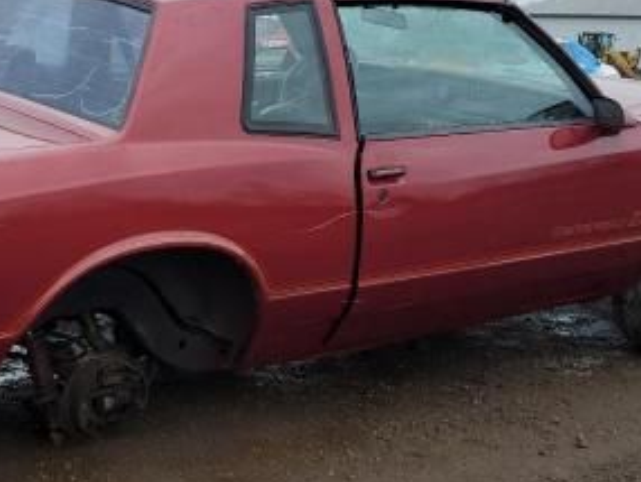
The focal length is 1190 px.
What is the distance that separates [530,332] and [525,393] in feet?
2.87

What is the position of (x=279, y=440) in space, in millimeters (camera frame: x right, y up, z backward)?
(-138, -663, -3944)

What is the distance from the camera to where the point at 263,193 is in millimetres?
3473

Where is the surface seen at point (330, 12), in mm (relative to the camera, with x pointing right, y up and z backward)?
(29, 728, -3842)

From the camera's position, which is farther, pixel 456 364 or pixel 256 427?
pixel 456 364

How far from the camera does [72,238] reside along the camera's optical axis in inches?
120

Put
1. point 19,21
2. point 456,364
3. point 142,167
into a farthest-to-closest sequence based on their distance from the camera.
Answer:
point 456,364, point 19,21, point 142,167

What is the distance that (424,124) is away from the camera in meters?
4.03

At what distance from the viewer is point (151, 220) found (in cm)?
322

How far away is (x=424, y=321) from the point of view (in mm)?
4162

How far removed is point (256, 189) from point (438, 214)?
74cm

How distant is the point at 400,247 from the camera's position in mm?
3855

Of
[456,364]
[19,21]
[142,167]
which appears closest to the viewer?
[142,167]

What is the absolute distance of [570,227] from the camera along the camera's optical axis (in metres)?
4.43

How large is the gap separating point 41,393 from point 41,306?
520mm

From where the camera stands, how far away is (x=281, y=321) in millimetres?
3644

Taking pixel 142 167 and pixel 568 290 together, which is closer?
pixel 142 167

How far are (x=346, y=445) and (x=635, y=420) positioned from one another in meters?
1.18

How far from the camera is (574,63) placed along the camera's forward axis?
458cm

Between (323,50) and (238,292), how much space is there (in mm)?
821

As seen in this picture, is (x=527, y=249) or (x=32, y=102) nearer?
(x=32, y=102)

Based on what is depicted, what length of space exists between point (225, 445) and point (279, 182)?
921mm

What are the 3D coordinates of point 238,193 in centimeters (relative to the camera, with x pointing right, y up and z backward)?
(-24, 14, -342)
